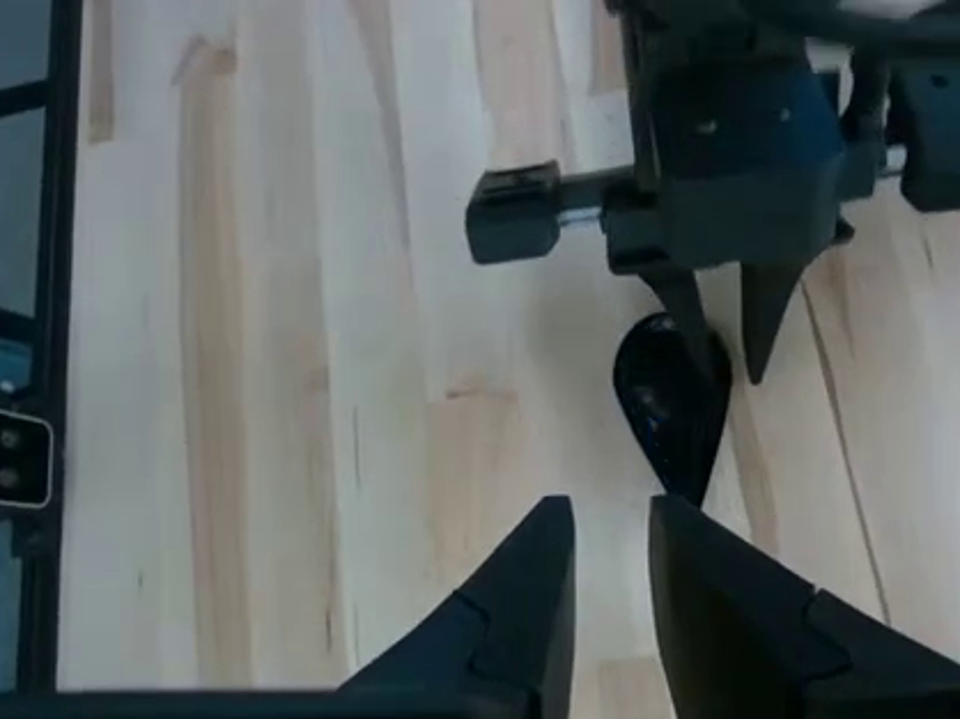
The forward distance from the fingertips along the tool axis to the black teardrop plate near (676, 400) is 205 mm.
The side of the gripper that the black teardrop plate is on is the right.
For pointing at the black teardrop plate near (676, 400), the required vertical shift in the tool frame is down.
